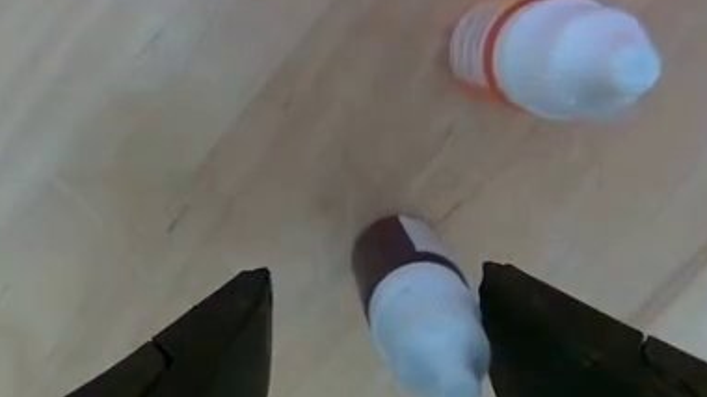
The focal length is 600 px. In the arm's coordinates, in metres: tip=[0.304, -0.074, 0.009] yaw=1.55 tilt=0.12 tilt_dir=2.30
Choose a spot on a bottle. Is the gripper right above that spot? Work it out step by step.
Bottle: at (415, 293)
Spot straight below the gripper: (371, 280)
Gap right in the picture ≈ 0.004 m
Gap up in the picture ≈ 0.005 m, after correcting for the viewing angle (in raw pixels, the point is below the landing spot)
Picture right, in the arm's axes = (cos(yaw), sin(yaw)) = (cos(1.55), sin(1.55)) = (0.021, 1.000)
Picture up, in the arm's axes = (-sin(yaw), cos(yaw)) = (-1.000, 0.021)
Move = gap right × picture right + gap up × picture up = 0.004 × (0.021, 1.000) + 0.005 × (-1.000, 0.021) = (-0.005, 0.004) m
Target = tip + move = (0.304, -0.074) + (-0.005, 0.004) = (0.299, -0.070) m
Distance to move = √((-0.005)² + 0.004²) = 0.006 m
Lined up (within 0.02 m)? 0.006 < 0.02, so yes
